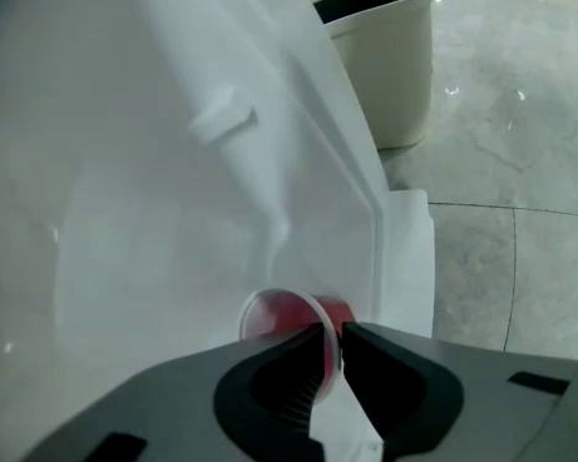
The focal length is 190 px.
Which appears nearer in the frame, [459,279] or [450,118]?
[459,279]

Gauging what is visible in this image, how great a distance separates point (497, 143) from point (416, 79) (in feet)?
0.550

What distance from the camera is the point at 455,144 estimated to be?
0.685 feet

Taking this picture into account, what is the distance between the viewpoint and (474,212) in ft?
0.595

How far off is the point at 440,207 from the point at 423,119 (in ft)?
0.470

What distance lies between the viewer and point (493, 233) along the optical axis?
16.0 cm

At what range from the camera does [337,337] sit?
3.62 inches

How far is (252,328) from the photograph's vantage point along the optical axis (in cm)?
12.3

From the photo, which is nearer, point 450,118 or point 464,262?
point 464,262

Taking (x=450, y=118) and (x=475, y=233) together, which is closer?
(x=475, y=233)

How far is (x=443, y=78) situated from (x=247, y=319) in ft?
1.612

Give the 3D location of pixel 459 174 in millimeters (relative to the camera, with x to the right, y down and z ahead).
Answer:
(244, -87, 201)

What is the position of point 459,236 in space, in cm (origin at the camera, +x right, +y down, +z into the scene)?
(22.7, 0.6, 19.0)

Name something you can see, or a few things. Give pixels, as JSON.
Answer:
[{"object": "white ledge", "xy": [410, 256]}, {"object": "red cup", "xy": [291, 322]}, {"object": "white water dispenser", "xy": [152, 167]}]

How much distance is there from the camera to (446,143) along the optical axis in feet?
0.715

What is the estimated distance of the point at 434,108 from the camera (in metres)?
0.238

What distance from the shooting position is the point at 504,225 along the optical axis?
5.94 inches

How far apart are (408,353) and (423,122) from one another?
32.3 cm
